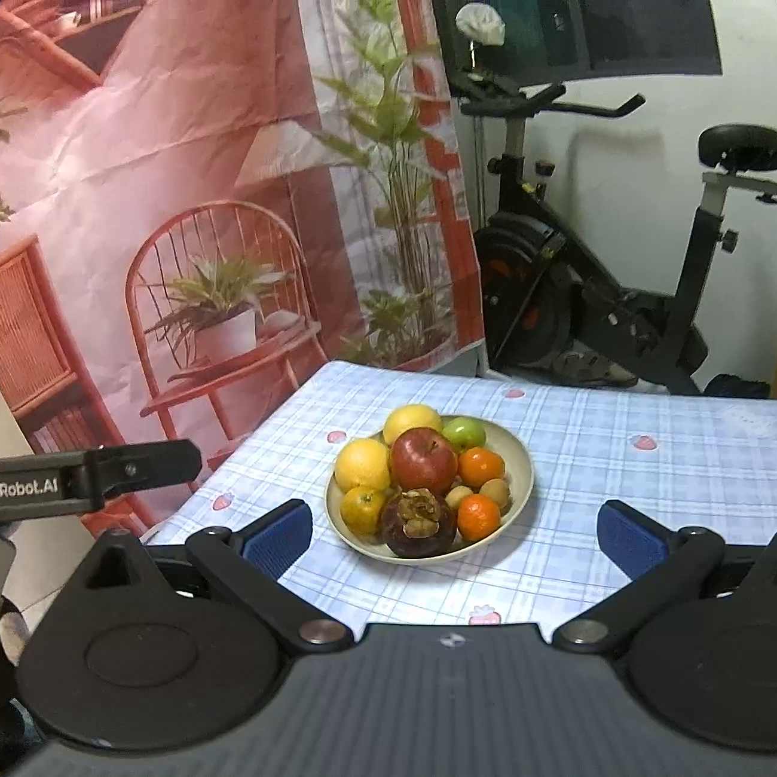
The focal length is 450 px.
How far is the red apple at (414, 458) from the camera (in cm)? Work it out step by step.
Physical size ≈ 6.1 cm
Endpoints: (389, 454), (458, 465)
Size in pixels = √((458 − 389)² + (465 − 454)²) = 70 px
Distance = focal length × physical size / size in pixels = 450 × 6.1 / 70 = 39.2 cm
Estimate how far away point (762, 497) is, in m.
0.329
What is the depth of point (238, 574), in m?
0.070
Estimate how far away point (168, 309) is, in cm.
74.2
